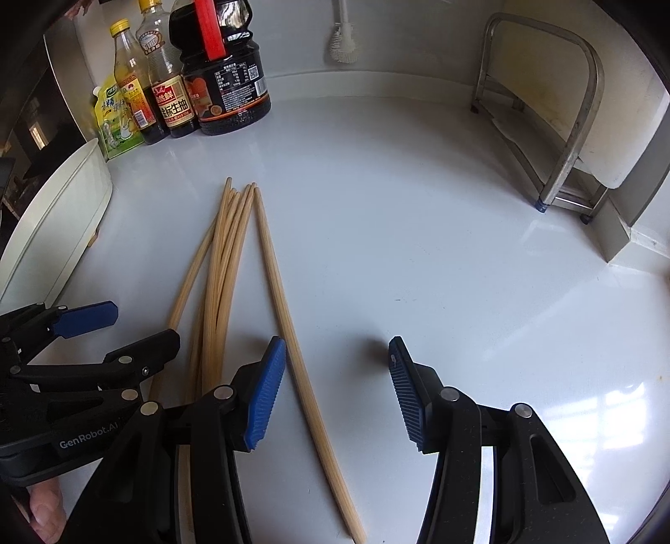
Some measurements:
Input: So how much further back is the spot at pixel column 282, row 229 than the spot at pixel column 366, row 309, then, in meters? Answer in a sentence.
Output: The front-to-back separation from the spot at pixel column 366, row 309 back to the spot at pixel column 282, row 229 is 0.032 m.
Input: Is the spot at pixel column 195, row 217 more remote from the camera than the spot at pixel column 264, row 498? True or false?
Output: True
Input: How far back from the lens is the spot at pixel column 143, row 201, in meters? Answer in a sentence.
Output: The range from the camera to the spot at pixel column 143, row 201 is 0.211 m.
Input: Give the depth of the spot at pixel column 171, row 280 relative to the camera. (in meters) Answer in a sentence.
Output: The spot at pixel column 171, row 280 appears at a camera distance of 0.156 m.
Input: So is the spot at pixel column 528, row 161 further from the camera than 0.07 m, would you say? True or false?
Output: True
